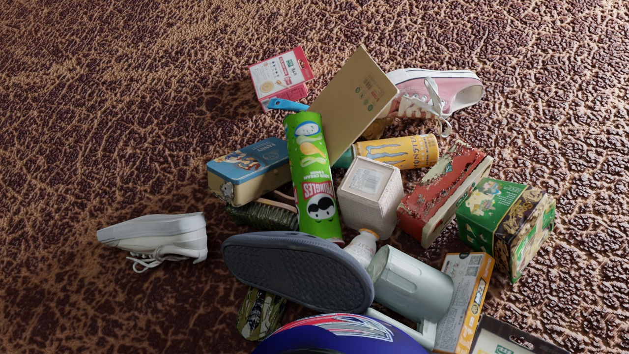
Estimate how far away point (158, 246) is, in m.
0.76
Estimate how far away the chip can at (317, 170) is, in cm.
75.7
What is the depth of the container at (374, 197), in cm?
73.8
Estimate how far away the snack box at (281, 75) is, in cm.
96.8
